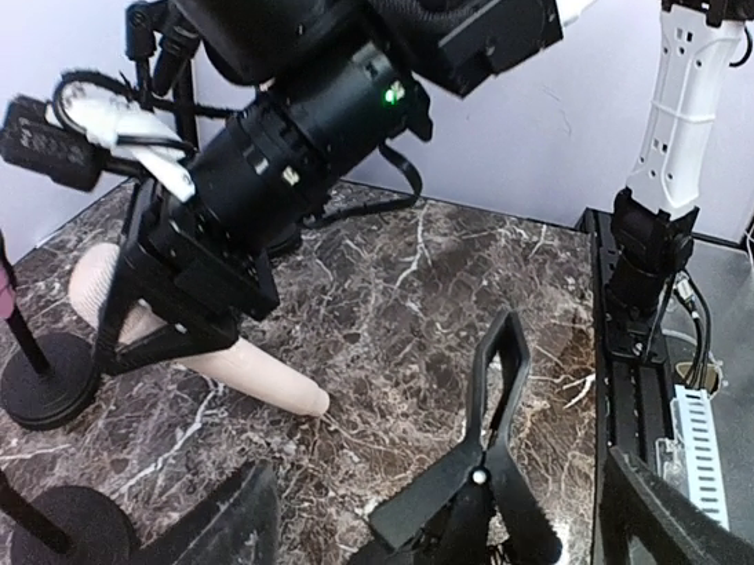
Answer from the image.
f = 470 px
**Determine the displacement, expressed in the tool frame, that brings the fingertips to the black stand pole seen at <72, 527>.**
26 centimeters left, then 19 centimeters down, then 6 centimeters forward

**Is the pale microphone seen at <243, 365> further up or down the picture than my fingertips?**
up

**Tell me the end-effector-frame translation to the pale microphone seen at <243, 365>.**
12 centimeters left, then 10 centimeters down, then 16 centimeters forward

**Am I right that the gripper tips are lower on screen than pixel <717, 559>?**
no

